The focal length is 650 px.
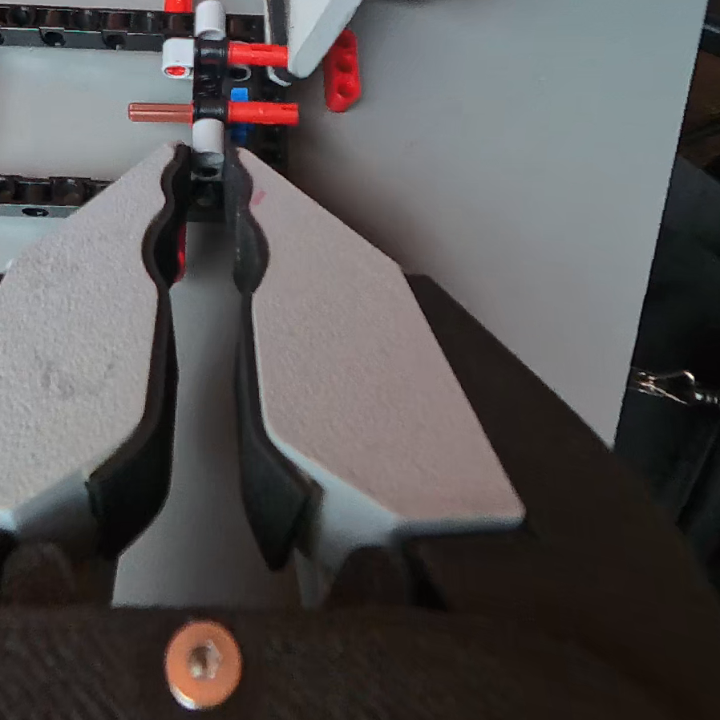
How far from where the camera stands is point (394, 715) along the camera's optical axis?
56 mm

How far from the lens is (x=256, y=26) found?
153 millimetres

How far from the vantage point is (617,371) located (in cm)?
19.6

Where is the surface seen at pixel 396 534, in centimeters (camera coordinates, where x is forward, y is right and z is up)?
(7.1, 0.2, -1.6)

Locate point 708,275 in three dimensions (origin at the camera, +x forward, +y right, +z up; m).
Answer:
(0.252, 0.113, 0.034)

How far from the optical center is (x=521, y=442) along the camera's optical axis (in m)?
0.08

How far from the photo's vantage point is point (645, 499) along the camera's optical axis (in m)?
0.08

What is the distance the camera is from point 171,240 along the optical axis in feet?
0.34

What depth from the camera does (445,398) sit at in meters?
0.08

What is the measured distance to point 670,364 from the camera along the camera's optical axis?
9.37 inches

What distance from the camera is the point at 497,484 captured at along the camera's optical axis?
7.7 cm

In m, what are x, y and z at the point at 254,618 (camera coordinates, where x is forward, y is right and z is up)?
(0.062, -0.010, -0.022)
